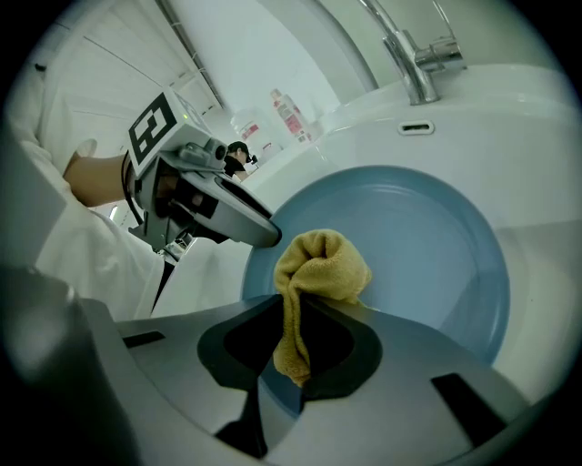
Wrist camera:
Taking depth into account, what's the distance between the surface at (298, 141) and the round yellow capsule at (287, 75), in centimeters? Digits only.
no round yellow capsule in view
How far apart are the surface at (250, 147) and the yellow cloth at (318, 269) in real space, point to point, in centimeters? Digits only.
157.7
